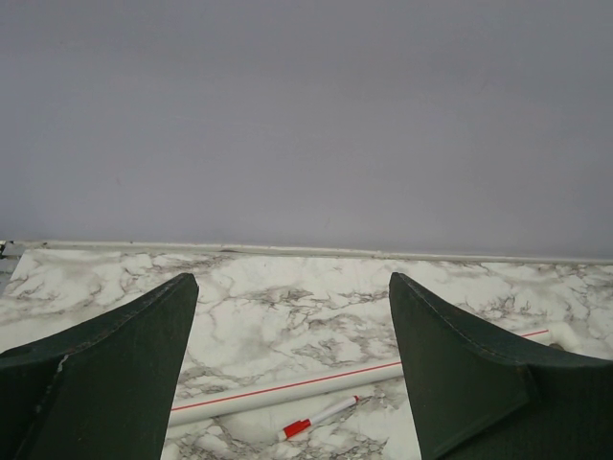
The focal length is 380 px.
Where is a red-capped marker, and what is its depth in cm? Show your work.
Position in the image: (301, 425)
Endpoints: (279, 436), (357, 397)
Size in pixels = √((357 - 279)² + (436 - 397)²) = 87 px
Physical size ≈ 11.0 cm
Depth = focal length × physical size / size in pixels = 380 × 11.0 / 87 = 48.0 cm
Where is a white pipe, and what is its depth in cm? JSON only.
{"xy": [196, 409], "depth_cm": 44.1}
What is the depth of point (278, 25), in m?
0.367
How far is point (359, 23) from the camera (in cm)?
37.0
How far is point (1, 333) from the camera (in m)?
0.476
